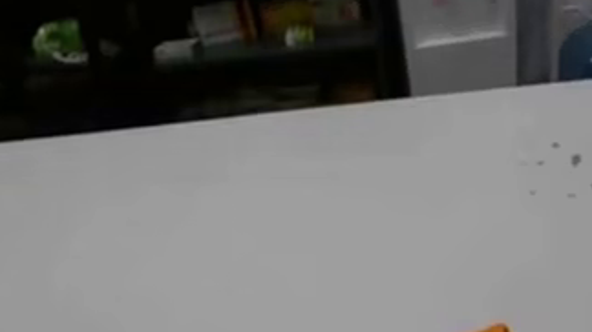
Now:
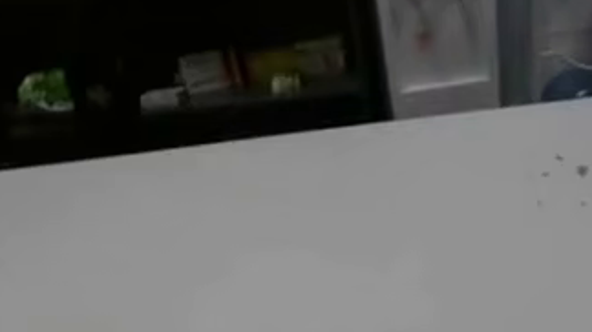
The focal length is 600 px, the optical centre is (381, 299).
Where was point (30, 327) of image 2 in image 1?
[54, 303]
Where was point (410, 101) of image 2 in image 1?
[425, 56]
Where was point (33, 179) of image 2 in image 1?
[52, 150]
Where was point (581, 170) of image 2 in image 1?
[575, 160]
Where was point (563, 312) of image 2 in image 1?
[546, 306]
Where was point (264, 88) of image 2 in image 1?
[277, 40]
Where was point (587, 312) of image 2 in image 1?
[568, 307]
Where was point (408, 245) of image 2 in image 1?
[406, 232]
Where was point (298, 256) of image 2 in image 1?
[303, 240]
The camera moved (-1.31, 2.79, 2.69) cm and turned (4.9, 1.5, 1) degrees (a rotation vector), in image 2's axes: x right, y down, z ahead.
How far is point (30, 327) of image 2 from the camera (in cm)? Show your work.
Match in image 1: (54, 303)
Lens distortion: small
With the camera's turn undone = (54, 303) rotated by (-4.9, -1.5, -1) degrees = (32, 361)
Disparity in y = 361 - 327 = 34 px
Pixels from centre = 361 - 299 = 62 px
Depth = (focal length * move down - pixels from centre * move ahead) / disparity = (600 * 2.79 - 62 * 2.69) / 34 = (1674 - 166.78) / 34 = 1507.22 / 34 = 44.3 cm
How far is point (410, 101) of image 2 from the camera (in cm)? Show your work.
Match in image 1: (425, 56)
Lens distortion: small
With the camera's turn undone = (425, 56) rotated by (-4.9, -1.5, -1) degrees = (404, 114)
Disparity in y = 114 - 101 = 13 px
Pixels from centre = 114 - 299 = -185 px
Depth = (focal length * move down - pixels from centre * move ahead) / disparity = (600 * 2.79 - (-185) * 2.69) / 13 = (1674 - (-497.65)) / 13 = 2171.65 / 13 = 167.1 cm
